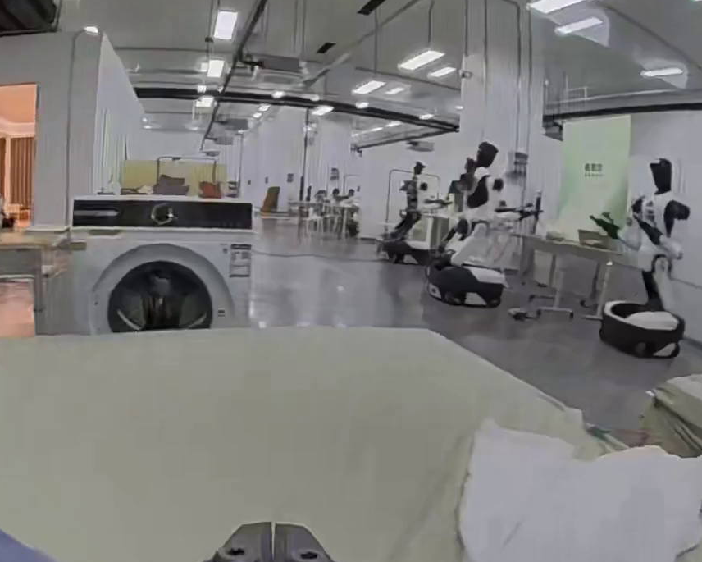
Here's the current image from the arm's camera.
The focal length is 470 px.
(1) For point (634, 358) and point (522, 118), whose distance to the camera is larger?
Solution: Point (522, 118).
(2) Tell me how far into the scene point (600, 149) sits, measured from the camera.
Solution: Approx. 4.60m.
(3) From where this photo was taken, how far away is point (77, 84)?
Solution: Approx. 5.20m.
(4) Looking at this photo, is point (0, 67) farther from the camera than point (388, 338)? True or false?
Solution: True.
(5) Please tell me the depth of point (127, 171) as seen from the camera.
Solution: Approx. 6.99m.
(6) How far is point (634, 358) located from point (127, 171)?
Solution: Approx. 7.39m.
(7) Work out how far point (77, 84) is from point (522, 118).
Solution: Approx. 6.31m.
